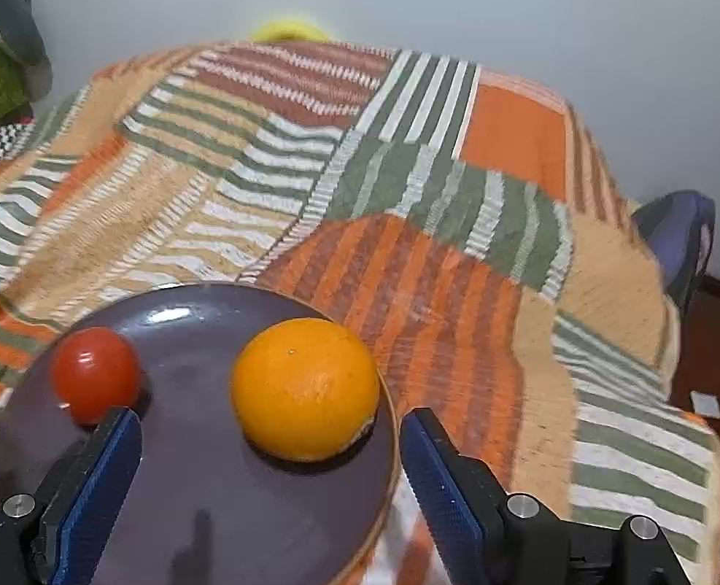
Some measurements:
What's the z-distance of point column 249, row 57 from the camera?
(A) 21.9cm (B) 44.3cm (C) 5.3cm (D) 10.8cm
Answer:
(B)
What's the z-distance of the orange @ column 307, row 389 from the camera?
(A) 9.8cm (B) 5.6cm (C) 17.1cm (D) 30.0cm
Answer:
(C)
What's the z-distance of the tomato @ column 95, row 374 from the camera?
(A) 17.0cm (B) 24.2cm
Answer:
(A)
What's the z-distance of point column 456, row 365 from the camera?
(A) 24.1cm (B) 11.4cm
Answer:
(A)
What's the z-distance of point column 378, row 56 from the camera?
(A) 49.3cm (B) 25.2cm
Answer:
(A)
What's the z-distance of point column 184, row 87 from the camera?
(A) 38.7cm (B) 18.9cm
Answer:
(A)
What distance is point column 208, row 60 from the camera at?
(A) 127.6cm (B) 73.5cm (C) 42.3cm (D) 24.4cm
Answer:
(C)
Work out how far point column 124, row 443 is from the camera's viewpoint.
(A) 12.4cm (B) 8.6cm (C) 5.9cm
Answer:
(B)
